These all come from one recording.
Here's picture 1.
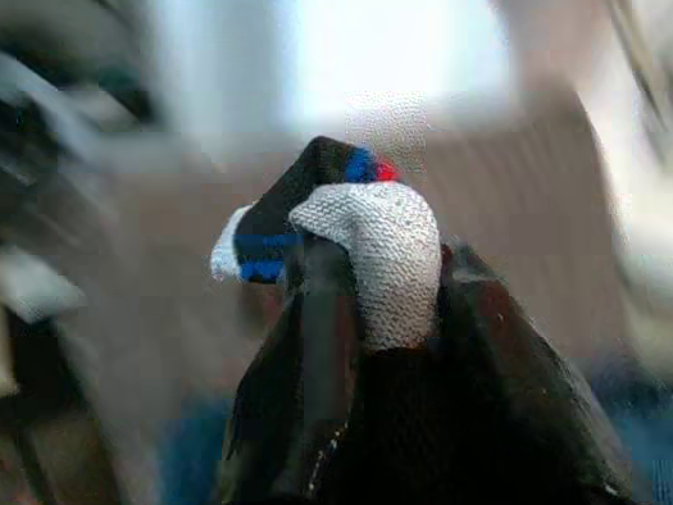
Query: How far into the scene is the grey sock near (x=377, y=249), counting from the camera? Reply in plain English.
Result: It's roughly 0.079 meters from the lens.
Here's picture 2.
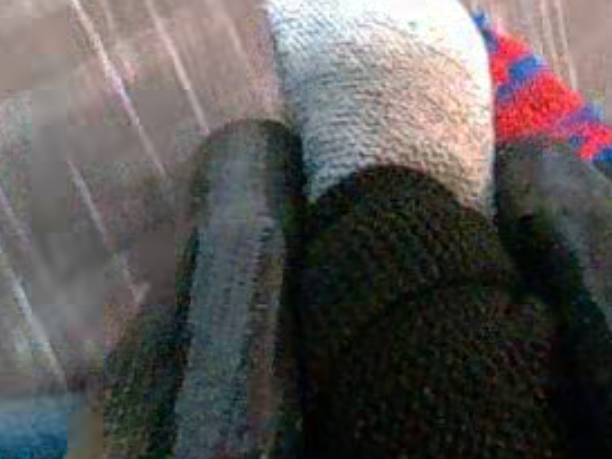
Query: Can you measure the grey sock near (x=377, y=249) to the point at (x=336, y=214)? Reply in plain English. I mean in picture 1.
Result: Approximately 0.012 meters.
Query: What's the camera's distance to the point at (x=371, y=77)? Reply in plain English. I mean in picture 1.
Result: Close to 0.299 meters.
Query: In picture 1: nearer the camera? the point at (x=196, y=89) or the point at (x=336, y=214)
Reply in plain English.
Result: The point at (x=336, y=214) is closer to the camera.
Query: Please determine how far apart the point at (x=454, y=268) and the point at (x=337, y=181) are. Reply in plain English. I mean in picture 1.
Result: 0.029 meters
